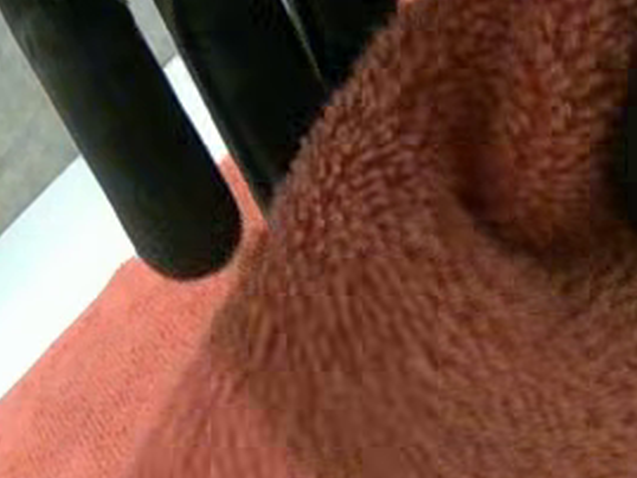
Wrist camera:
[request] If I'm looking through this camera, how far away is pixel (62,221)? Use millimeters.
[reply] 508 millimeters
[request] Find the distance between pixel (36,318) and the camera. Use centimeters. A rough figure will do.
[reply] 41 centimeters
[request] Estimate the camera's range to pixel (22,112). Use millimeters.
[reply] 592 millimeters
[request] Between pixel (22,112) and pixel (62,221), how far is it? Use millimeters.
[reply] 117 millimeters
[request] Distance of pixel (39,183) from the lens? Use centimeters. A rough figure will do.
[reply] 60 centimeters
